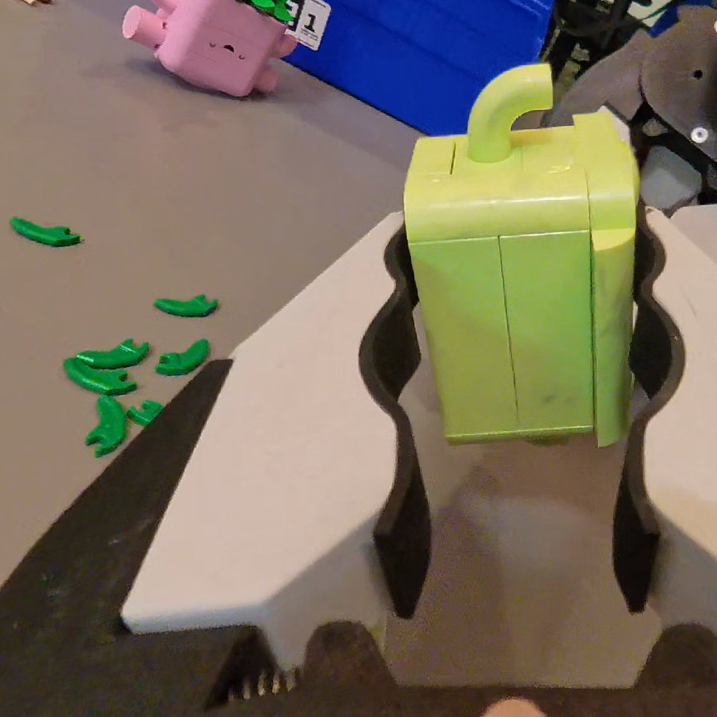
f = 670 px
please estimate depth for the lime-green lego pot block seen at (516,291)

Roughly 12.0 cm.

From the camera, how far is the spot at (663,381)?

About 9.3 cm.

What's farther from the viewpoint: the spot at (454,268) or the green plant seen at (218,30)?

That would be the green plant seen at (218,30).

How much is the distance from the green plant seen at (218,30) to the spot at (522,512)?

Estimated: 26.5 cm.

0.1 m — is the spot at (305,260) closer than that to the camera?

no

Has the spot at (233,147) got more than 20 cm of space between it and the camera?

yes

